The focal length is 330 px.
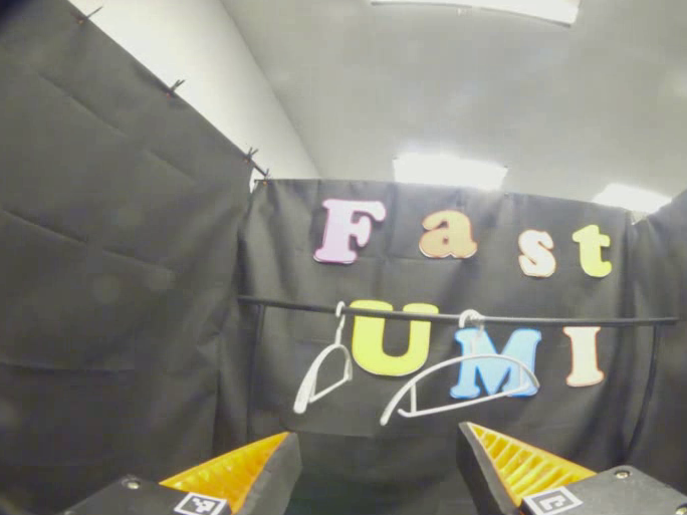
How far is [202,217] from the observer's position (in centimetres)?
120.0

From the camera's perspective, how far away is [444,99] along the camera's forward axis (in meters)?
2.115

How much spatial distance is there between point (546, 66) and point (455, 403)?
2335 millimetres

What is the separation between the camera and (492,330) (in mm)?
1076

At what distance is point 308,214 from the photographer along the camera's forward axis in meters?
1.421

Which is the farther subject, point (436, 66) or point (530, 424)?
point (436, 66)

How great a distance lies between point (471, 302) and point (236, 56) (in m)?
2.276

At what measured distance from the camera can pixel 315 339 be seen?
45.68 inches

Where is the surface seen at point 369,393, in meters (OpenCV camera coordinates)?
(0.082, 0.542, 1.033)

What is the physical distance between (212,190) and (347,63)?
1553 millimetres

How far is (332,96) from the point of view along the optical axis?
2.322 metres

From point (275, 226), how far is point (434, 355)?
2.965ft

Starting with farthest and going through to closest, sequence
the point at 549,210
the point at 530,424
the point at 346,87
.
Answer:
the point at 346,87, the point at 549,210, the point at 530,424

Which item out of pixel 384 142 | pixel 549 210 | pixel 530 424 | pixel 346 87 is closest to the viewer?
pixel 530 424

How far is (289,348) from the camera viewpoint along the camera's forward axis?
114.4 centimetres

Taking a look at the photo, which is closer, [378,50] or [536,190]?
[378,50]

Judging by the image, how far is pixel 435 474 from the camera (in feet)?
2.810

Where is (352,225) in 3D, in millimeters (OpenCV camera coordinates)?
(35, -158, 1372)

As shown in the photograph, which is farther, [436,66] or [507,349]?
[436,66]

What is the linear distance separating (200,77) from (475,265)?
1858 millimetres

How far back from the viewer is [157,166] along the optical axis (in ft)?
3.217

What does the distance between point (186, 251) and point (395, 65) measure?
1.957m

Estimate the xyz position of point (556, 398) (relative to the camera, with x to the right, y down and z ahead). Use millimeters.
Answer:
(770, 584, 871)
